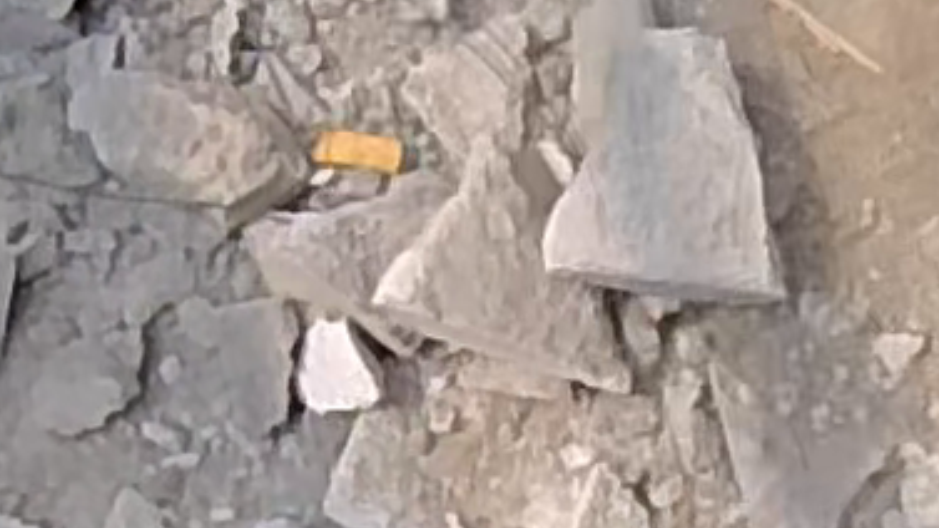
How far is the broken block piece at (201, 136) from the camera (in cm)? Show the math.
Opposite edges: (69, 108), (306, 174)
Physical size ≈ 7.3 cm
Size in pixels = √((306 - 69)² + (174 - 108)²) = 246 px
Focal length ≈ 1650 px
Depth = focal length × physical size / size in pixels = 1650 × 7.3 / 246 = 49.0 cm
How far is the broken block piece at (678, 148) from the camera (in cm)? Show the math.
Opposite edges: (663, 27), (665, 298)
Physical size ≈ 7.3 cm
Size in pixels = √((665 - 663)² + (298 - 27)²) = 271 px
Depth = focal length × physical size / size in pixels = 1650 × 7.3 / 271 = 44.4 cm
